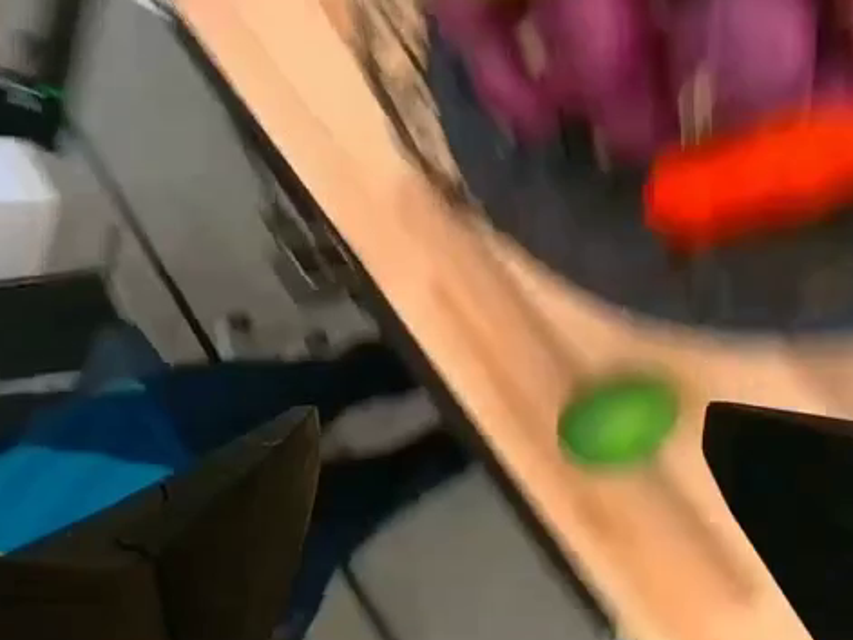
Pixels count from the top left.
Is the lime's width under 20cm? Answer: yes
